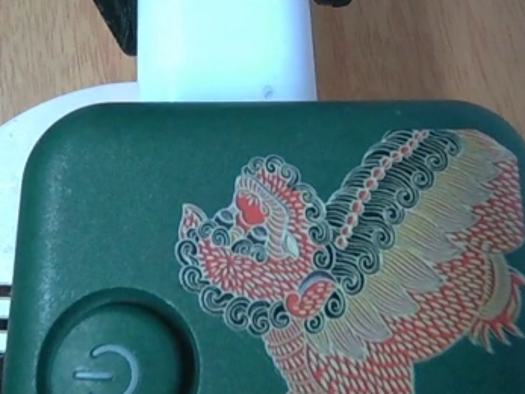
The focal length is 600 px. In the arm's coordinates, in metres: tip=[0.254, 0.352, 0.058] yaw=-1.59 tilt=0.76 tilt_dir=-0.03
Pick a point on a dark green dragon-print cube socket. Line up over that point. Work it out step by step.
Dark green dragon-print cube socket: at (279, 303)
Where the gripper would land: (281, 344)
Gap right in the image ≈ 0.000 m
Gap up in the image ≈ 0.005 m
Image right, in the arm's axes = (cos(yaw), sin(yaw)) = (cos(-1.59), sin(-1.59)) = (-0.019, -1.000)
Image up, in the arm's axes = (-sin(yaw), cos(yaw)) = (1.000, -0.019)
Move = gap right × image right + gap up × image up = 0.000 × (-0.019, -1.000) + 0.005 × (1.000, -0.019) = (0.005, 0.000) m
New position = tip + move = (0.254, 0.352) + (0.005, 0.000) = (0.259, 0.352) m
Distance to move = √(0.005² + 0.000²) = 0.005 m
Lined up before moving (within 0.02 m)? 0.005 < 0.02, so yes
